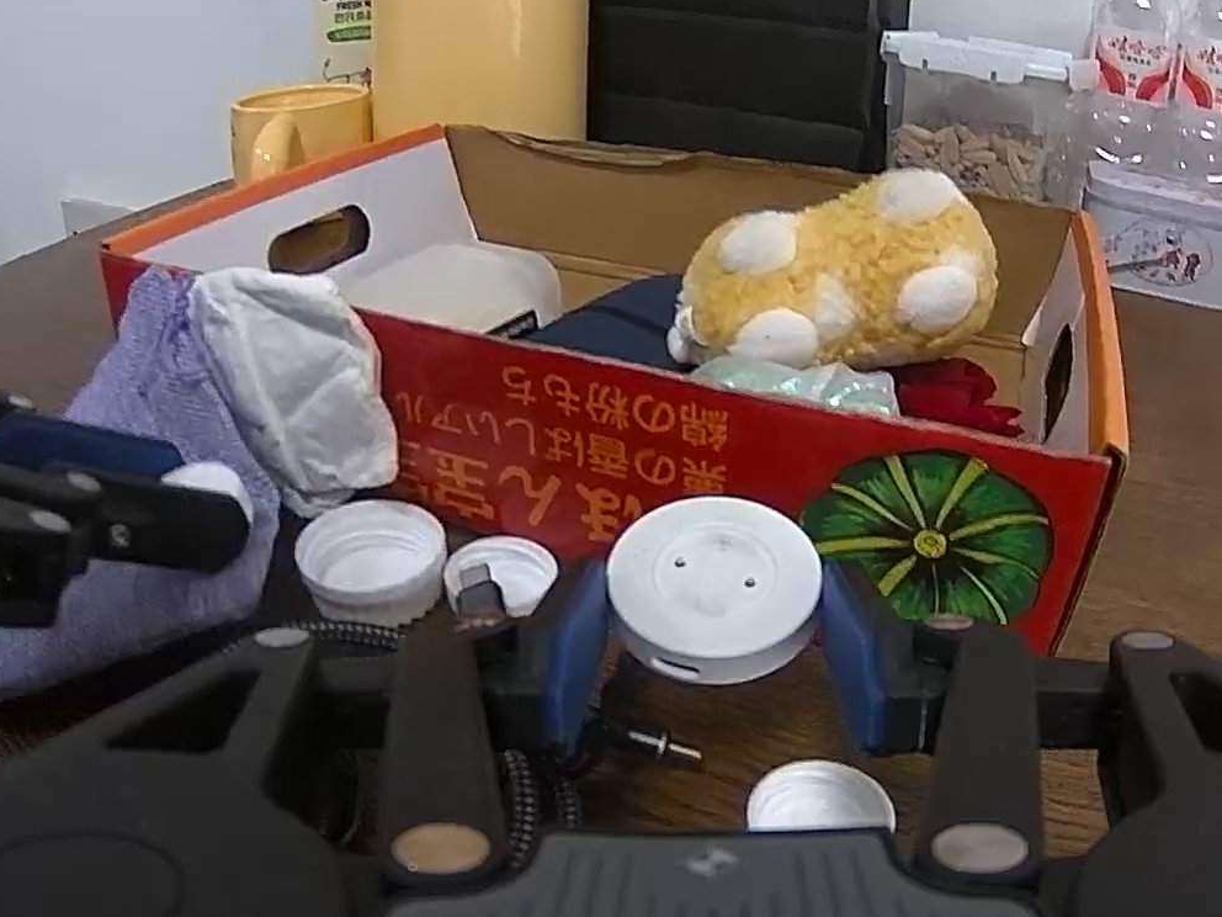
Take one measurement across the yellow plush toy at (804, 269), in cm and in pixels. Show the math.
Physical size ≈ 9.5 cm
Opposite edges: (686, 269), (995, 269)
Size in pixels = 995 - 686 = 309 px
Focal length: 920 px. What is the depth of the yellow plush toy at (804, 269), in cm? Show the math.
Distance = focal length × physical size / size in pixels = 920 × 9.5 / 309 = 28.3 cm
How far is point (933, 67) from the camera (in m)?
0.499
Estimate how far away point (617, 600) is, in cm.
14.0
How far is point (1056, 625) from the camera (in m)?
0.202
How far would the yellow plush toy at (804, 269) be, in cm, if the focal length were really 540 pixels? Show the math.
Distance = focal length × physical size / size in pixels = 540 × 9.5 / 309 = 16.6 cm
